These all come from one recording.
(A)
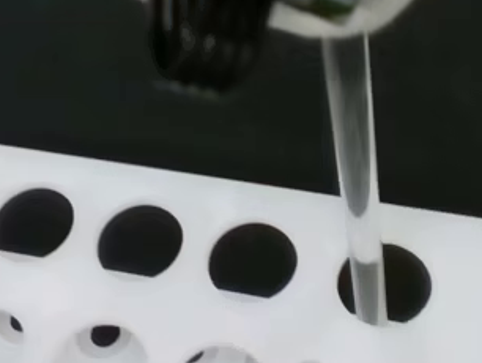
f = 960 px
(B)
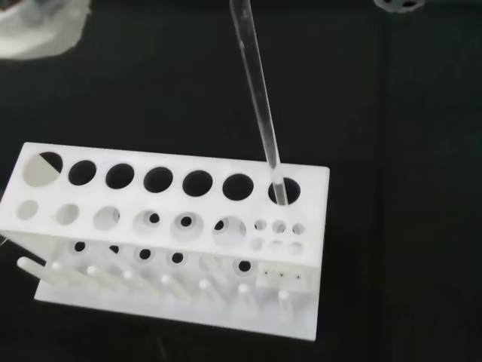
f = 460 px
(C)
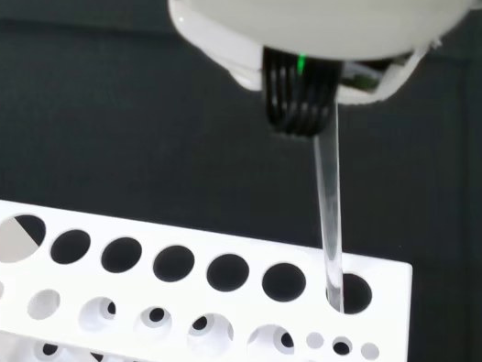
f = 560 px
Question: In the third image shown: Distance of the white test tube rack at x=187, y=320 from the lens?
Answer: 27.3 centimeters.

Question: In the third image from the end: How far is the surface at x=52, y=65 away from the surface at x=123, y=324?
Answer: 17.5 centimeters.

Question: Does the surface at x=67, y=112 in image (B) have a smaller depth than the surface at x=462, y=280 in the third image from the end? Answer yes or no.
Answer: No.

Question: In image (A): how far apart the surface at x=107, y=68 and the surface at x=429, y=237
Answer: 18.3 centimeters.

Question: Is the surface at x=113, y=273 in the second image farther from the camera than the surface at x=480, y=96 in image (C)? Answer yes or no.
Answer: No.

